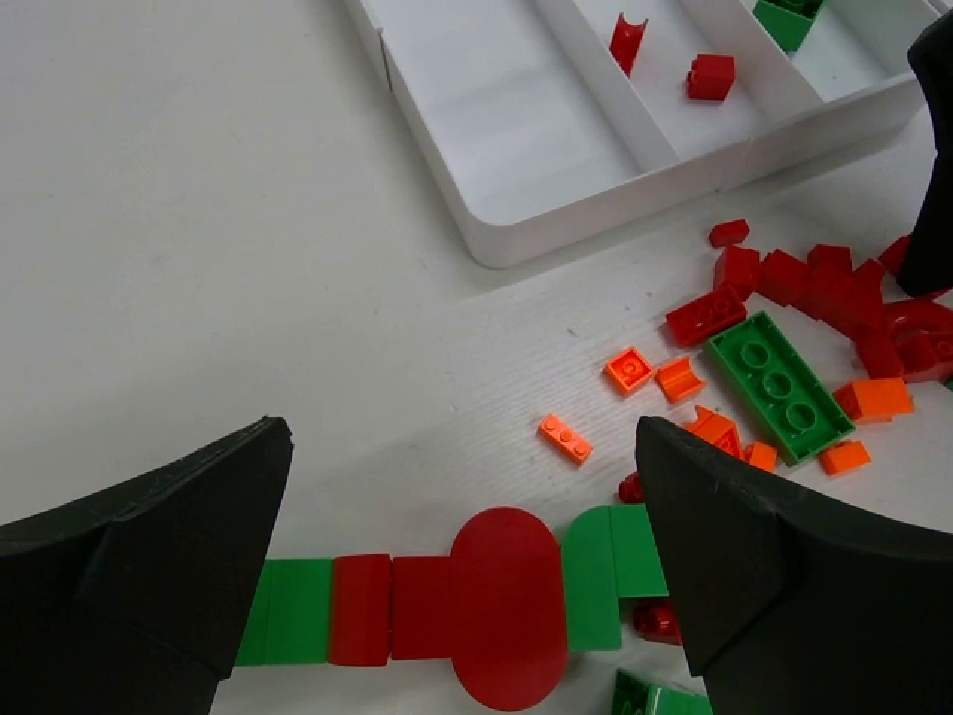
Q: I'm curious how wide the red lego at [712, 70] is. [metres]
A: 0.024 m.
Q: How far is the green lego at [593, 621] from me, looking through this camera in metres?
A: 0.194 m.
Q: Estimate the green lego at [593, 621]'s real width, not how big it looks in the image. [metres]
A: 0.018 m.
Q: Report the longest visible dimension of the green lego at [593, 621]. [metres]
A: 0.044 m.
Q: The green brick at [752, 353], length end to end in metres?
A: 0.064 m.
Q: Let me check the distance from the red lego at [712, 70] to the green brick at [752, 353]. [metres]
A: 0.159 m.
